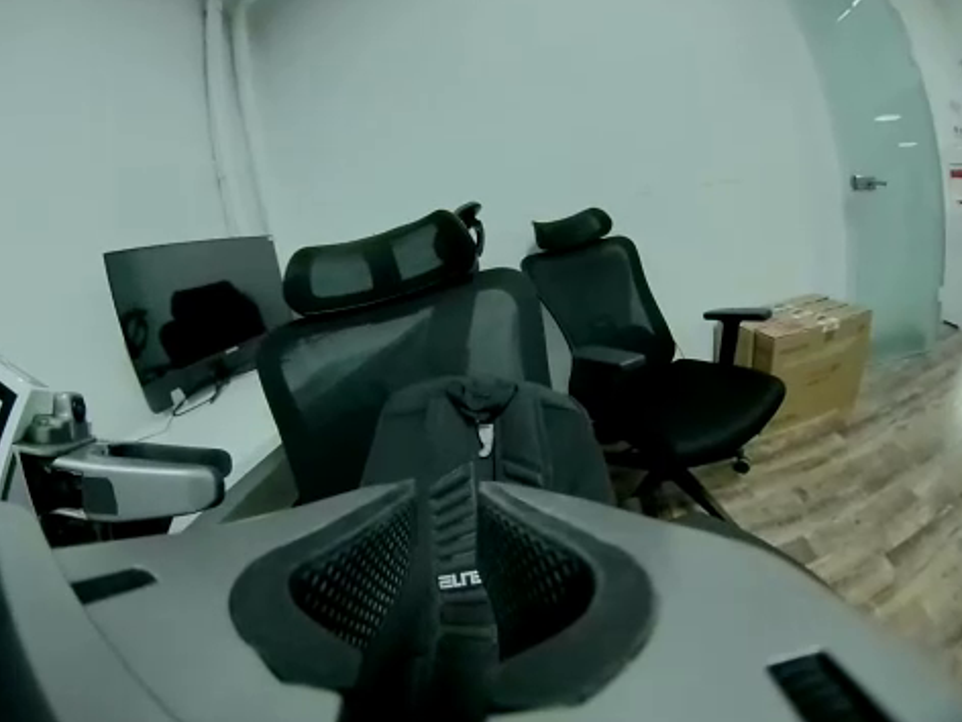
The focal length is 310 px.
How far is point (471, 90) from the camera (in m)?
1.257
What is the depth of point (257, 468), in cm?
46.8
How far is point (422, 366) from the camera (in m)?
0.547
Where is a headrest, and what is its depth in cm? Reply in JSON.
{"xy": [433, 251], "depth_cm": 61.3}
